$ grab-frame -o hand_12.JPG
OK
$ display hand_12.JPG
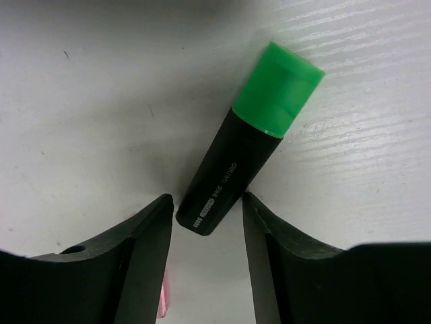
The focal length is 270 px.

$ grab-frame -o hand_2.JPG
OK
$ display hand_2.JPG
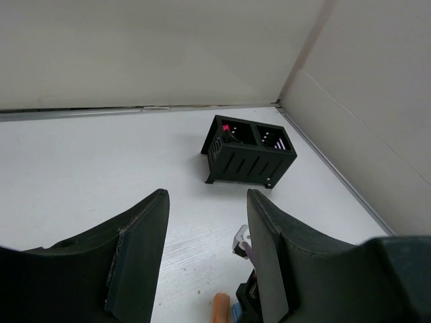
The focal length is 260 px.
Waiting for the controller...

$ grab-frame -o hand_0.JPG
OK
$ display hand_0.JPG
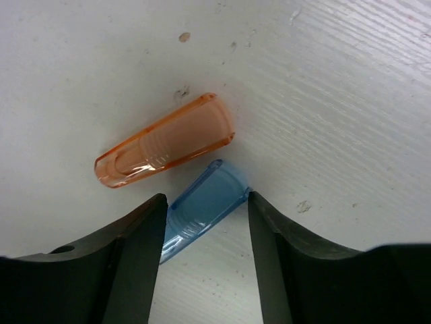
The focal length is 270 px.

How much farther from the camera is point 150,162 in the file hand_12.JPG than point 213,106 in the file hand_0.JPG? 2.2 centimeters
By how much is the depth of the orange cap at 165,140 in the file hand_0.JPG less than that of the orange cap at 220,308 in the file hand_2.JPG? 30.8 centimeters
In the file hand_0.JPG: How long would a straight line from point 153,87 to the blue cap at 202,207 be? 6.8 centimeters
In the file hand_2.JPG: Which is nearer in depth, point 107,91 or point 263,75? Point 107,91
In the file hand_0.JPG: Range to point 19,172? 17.5 centimeters
